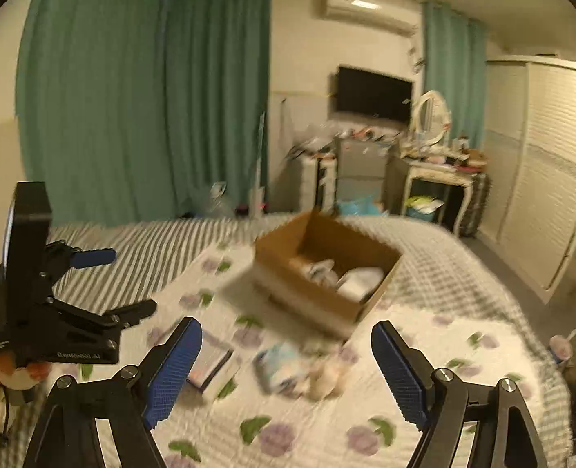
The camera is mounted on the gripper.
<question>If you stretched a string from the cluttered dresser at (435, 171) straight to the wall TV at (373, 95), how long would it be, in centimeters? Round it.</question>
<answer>about 80 centimeters</answer>
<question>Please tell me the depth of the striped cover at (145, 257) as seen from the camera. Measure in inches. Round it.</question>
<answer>about 21 inches</answer>
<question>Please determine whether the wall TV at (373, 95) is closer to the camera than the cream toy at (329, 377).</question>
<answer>no</answer>
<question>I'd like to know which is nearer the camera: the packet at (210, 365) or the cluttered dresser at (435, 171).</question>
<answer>the packet</answer>
